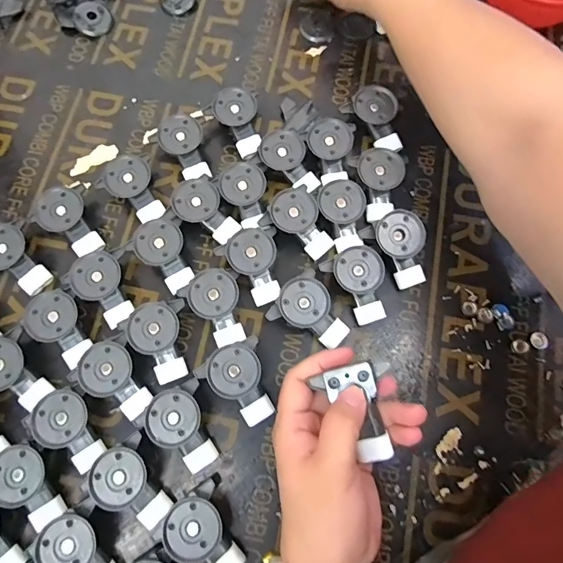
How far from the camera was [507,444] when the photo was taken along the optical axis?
35.9 cm

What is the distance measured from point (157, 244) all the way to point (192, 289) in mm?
55

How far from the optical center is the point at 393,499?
0.348 metres

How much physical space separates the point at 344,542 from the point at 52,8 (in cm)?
60.1

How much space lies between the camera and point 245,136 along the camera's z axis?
43.2 cm

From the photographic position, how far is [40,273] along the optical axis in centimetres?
39.5

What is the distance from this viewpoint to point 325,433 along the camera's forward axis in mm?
261

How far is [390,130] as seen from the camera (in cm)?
42.9

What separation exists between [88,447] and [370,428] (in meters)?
0.225

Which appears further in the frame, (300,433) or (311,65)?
(311,65)

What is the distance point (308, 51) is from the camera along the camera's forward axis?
478 millimetres

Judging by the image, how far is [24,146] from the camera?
0.446m

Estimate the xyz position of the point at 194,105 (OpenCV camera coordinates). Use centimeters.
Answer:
(-9.2, -18.7, 45.8)

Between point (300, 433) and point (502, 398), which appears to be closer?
point (300, 433)

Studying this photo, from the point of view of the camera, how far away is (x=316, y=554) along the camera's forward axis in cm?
25.1

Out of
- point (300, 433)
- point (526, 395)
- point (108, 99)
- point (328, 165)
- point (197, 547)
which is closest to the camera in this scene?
point (300, 433)

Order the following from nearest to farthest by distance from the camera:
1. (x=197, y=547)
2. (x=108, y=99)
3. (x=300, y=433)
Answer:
(x=300, y=433)
(x=197, y=547)
(x=108, y=99)

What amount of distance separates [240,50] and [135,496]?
452 mm

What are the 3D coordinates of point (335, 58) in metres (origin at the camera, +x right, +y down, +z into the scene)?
(0.060, -0.246, 0.477)

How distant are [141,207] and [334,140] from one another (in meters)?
0.196

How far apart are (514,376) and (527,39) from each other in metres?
0.265

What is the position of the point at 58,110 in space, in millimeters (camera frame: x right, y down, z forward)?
(-237, -181, 459)
